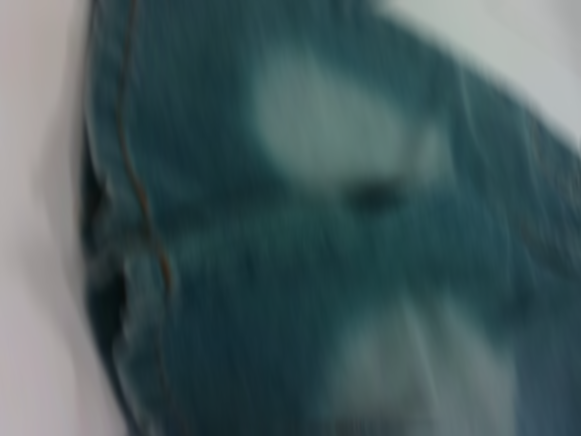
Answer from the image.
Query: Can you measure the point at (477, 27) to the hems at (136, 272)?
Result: 45.0cm
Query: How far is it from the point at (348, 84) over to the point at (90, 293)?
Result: About 21.1cm.
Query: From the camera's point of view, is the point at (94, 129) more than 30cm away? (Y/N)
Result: N
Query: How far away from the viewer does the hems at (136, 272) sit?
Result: Somewhere near 17.0cm.
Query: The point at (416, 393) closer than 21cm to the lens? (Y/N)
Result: N
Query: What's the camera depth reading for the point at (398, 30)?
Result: Roughly 38.7cm.
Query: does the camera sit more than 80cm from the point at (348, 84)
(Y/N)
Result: N
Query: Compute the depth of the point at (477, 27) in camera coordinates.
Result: Estimated at 51.1cm.
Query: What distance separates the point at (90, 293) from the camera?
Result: It's roughly 18.1cm from the lens.
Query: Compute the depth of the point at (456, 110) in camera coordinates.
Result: Maybe 40.1cm.
